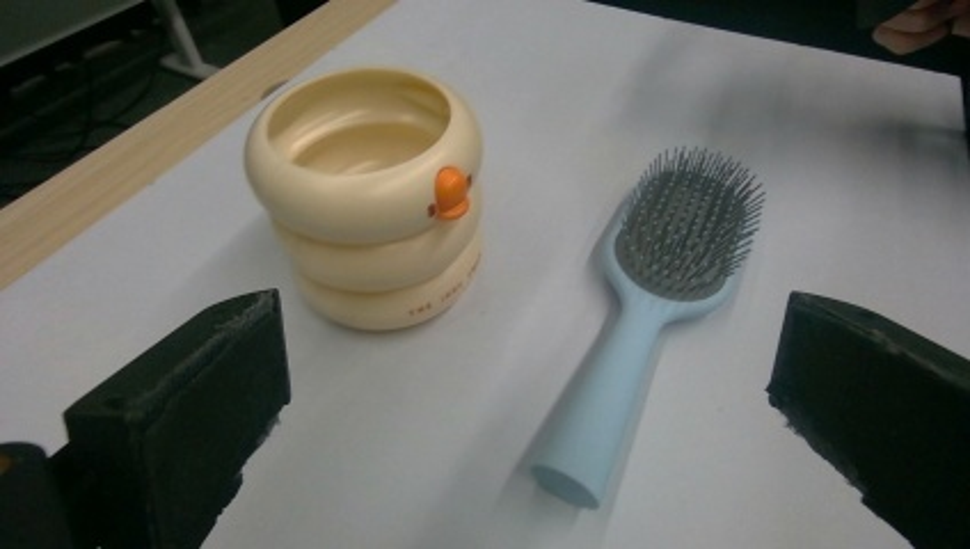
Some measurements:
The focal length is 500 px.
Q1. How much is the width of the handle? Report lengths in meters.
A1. 0.030 m

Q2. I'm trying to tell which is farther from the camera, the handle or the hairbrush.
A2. the hairbrush

